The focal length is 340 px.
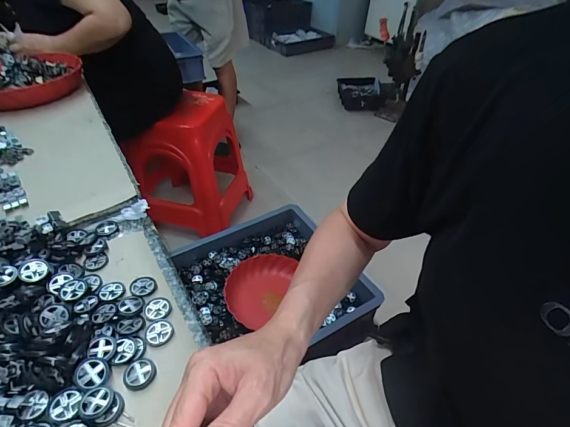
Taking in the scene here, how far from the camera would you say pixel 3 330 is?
31.8 centimetres

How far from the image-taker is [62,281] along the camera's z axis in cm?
38.0

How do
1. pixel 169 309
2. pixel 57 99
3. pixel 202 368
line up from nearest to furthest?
pixel 202 368 → pixel 169 309 → pixel 57 99

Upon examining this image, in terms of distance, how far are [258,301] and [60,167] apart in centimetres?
54.0

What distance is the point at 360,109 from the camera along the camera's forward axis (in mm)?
2252

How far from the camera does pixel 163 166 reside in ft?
4.960

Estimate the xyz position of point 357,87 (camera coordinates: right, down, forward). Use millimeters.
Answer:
(497, -859, 2342)

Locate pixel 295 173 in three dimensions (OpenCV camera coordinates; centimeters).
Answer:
(5.6, -21.7, 187.4)

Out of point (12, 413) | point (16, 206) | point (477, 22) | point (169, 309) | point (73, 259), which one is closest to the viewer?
point (12, 413)

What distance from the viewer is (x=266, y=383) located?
224mm

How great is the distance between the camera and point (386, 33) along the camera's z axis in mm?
2263

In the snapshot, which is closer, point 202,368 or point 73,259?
point 202,368

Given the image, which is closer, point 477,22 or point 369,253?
point 369,253

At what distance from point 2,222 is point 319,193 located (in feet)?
5.381

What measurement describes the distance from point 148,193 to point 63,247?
1.245 metres

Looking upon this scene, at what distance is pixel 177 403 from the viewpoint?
21.5 centimetres

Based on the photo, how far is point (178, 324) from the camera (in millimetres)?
354

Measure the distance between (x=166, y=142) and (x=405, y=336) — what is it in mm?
985

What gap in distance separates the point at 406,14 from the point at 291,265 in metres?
1.971

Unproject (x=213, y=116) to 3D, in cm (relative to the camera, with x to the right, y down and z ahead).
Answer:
(-25.0, -33.7, 119.4)

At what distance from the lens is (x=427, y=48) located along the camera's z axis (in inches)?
78.77

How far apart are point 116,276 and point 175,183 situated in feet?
4.232

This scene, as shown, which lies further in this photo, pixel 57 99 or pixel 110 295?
pixel 57 99
